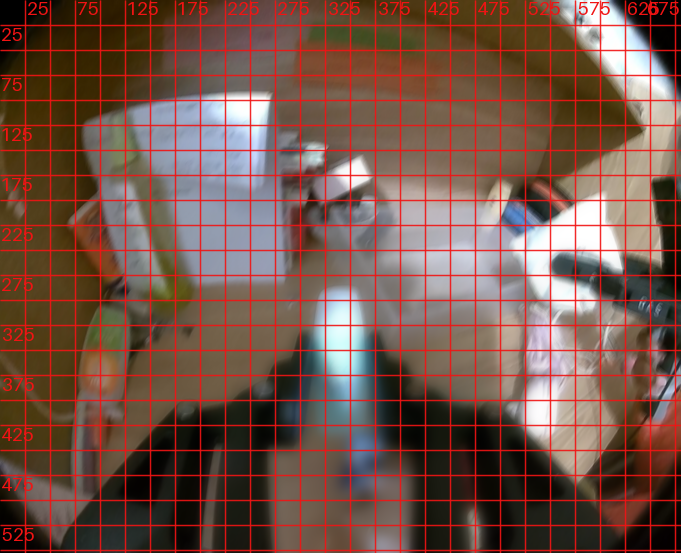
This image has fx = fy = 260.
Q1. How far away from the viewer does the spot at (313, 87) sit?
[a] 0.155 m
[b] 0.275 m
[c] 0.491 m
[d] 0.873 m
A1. b

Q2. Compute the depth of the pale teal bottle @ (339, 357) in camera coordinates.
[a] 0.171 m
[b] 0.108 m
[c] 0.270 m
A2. b

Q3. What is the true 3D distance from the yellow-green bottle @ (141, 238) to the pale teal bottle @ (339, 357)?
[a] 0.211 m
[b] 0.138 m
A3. a

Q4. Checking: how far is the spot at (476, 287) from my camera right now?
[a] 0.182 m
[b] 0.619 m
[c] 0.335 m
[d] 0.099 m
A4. c

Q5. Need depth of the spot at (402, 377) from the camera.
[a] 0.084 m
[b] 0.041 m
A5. a

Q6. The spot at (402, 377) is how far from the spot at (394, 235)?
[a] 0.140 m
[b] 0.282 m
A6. b

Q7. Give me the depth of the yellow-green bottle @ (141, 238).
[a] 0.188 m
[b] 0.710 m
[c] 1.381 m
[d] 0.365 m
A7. a

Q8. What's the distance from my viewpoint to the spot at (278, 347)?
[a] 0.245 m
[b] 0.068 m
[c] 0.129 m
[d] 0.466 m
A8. a

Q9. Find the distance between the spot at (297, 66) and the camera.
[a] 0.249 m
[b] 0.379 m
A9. a

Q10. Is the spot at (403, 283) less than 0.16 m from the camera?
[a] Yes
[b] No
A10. b

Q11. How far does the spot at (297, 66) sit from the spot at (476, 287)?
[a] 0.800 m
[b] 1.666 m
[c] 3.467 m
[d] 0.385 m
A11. d

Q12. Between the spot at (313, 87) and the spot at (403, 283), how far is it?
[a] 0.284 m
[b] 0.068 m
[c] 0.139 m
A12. a

